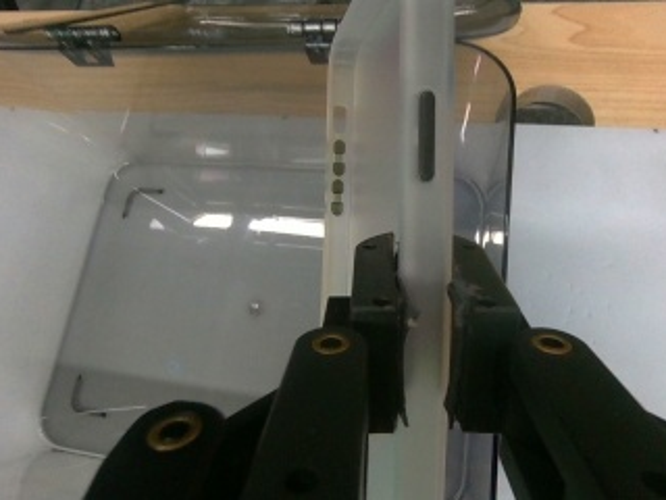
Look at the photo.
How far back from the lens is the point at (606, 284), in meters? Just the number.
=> 0.203
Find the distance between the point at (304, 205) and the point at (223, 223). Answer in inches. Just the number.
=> 1.9
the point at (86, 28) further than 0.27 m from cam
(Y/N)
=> N
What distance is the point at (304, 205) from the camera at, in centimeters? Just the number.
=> 25.2
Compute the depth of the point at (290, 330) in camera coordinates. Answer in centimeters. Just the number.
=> 23.5
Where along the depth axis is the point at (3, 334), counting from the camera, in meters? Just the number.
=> 0.277
